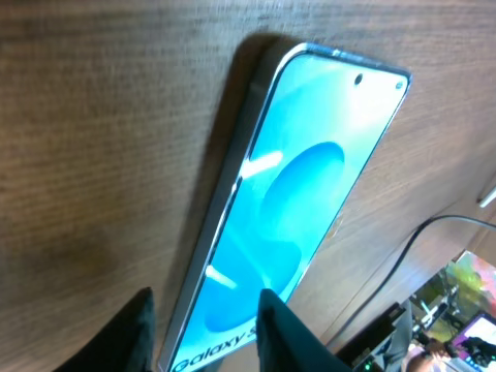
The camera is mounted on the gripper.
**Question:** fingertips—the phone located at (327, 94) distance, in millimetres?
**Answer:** 68 mm

